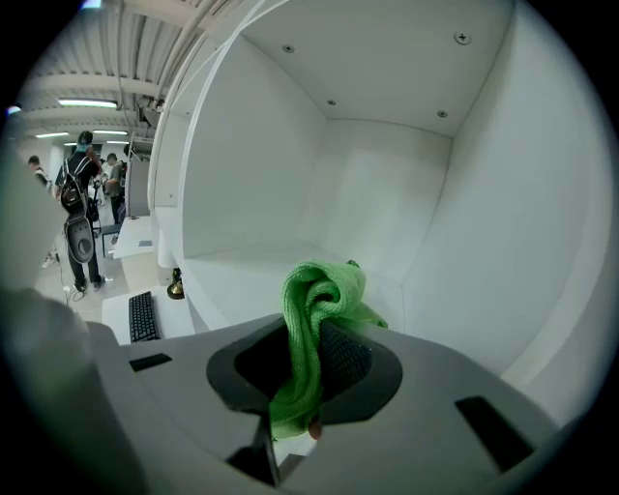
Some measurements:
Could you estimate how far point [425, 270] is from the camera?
0.165 m.
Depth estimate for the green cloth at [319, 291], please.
0.093 m.
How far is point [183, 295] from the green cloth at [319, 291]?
0.883 m.
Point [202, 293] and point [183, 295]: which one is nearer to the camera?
Point [202, 293].
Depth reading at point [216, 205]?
0.167 m.
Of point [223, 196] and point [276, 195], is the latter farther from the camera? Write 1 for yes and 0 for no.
1
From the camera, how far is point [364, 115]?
0.222 m.
